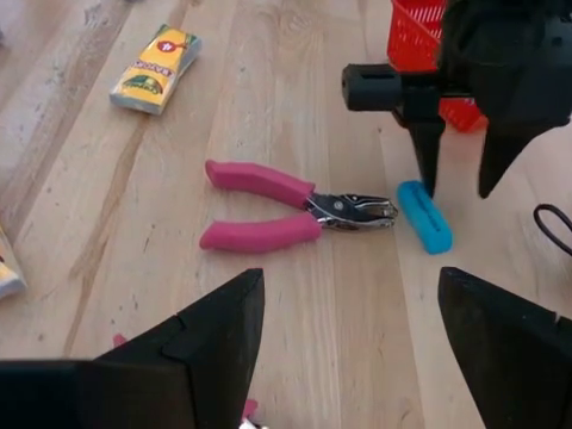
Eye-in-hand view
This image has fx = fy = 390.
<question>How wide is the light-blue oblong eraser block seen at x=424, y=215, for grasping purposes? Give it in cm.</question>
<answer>2.3 cm</answer>
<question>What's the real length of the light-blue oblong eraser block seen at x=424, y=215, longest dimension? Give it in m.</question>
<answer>0.062 m</answer>
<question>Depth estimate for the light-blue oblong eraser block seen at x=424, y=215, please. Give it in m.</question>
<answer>0.280 m</answer>
